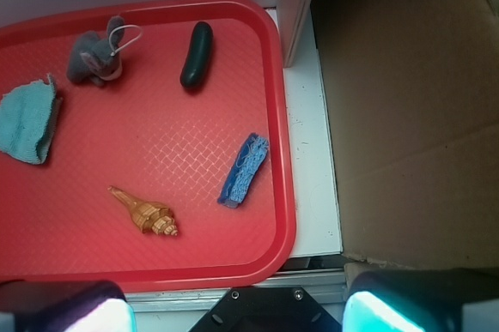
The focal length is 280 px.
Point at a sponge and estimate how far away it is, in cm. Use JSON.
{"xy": [245, 168], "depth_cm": 29.7}
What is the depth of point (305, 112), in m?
0.317
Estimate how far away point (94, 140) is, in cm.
30.9
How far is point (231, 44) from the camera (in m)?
0.321
